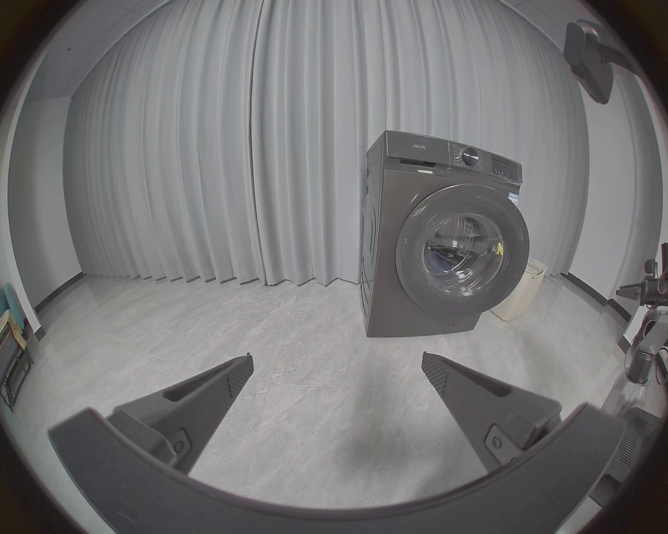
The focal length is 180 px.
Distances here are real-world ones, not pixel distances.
Pixel <386, 243> and pixel <335, 300> sit about 61.0 centimeters from each other.
The depth of pixel <323, 209> is 102.7 centimeters.
Of pixel <181, 258> and pixel <386, 243>, the camera is closer to pixel <386, 243>.
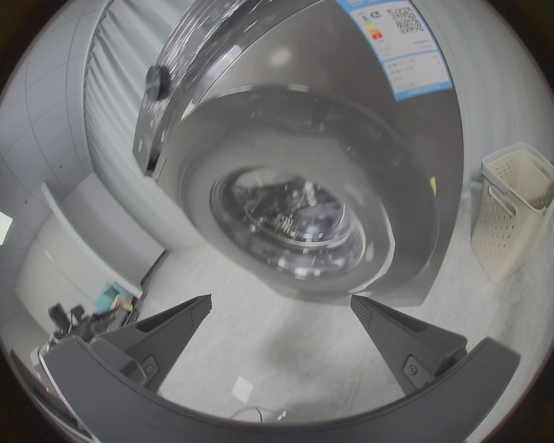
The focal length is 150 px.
Pixel <190, 115> and pixel <387, 215> sit about 30.8 centimeters from each other.
The depth of pixel <349, 167> is 15.9 centimeters.
Of pixel <251, 95> and pixel <378, 298>, the camera is closer to pixel <251, 95>.
